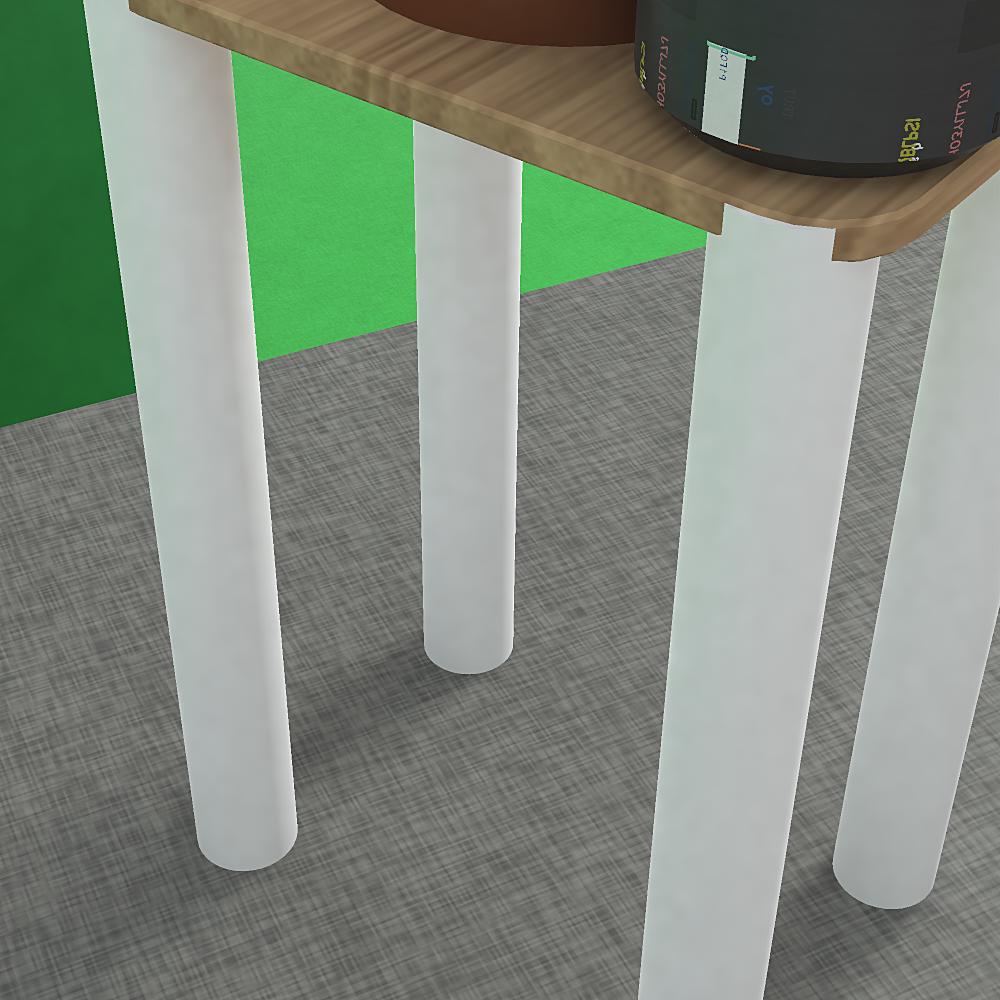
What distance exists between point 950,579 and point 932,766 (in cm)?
6.5

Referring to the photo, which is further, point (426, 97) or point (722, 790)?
point (722, 790)

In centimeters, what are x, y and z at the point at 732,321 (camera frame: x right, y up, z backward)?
(3.9, 3.0, -31.2)

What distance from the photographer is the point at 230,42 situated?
0.358m

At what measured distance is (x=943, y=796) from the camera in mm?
501

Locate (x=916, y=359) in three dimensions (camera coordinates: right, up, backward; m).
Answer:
(0.166, 0.056, -0.742)

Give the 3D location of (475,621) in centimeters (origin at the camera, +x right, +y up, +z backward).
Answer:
(-0.8, -3.8, -58.5)

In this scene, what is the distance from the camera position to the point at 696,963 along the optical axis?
0.412 metres

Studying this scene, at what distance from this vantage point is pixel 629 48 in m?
0.345

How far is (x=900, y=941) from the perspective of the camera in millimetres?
517

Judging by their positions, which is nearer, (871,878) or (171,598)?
(171,598)

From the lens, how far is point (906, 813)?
50.2 cm

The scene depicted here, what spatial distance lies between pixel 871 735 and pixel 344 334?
1.742m

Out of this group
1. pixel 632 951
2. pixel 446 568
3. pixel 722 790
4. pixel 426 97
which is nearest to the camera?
pixel 426 97

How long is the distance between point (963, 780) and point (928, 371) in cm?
18.4

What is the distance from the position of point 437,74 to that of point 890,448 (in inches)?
15.62

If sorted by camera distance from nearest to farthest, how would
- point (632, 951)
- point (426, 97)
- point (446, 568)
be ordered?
1. point (426, 97)
2. point (632, 951)
3. point (446, 568)

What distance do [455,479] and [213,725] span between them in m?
0.105

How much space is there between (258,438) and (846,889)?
0.216 m

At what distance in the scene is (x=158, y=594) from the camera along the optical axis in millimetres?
628

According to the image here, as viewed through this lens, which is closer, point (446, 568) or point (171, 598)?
point (171, 598)

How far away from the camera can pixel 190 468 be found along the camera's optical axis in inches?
17.49

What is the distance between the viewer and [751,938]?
0.409 metres
